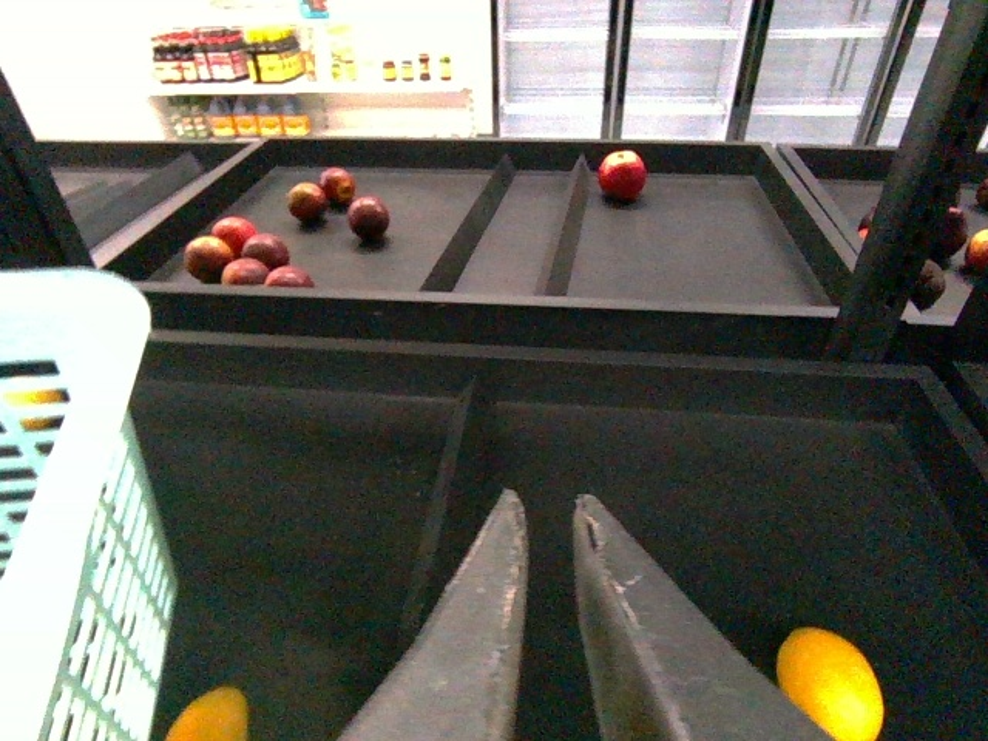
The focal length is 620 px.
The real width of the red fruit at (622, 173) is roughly 10.1 centimetres.
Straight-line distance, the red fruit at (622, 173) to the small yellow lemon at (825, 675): 106.2 centimetres.
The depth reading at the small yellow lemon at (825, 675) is 46.6 centimetres.
